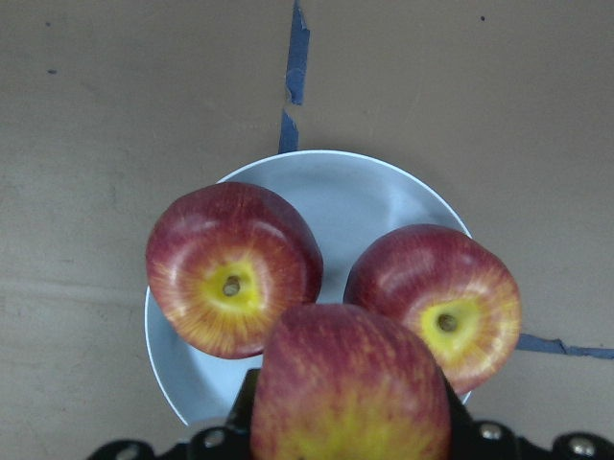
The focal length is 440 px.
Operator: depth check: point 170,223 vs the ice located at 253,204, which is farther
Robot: not visible
Operator: Report the point-to-point distance between point 133,413 and point 542,358. Report lengths in centimeters. Number only.
Robot: 24.4
Operator: Point to the plate, then give the depth in centimeters.
Robot: 356,187, 23.5 centimeters
